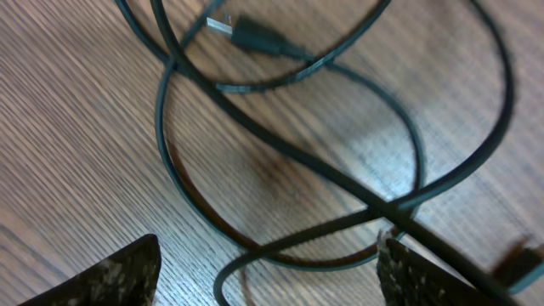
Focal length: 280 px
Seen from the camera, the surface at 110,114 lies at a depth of 6.0 inches.
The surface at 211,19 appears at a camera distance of 5.8 inches.
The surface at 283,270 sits 6.0 inches from the camera.
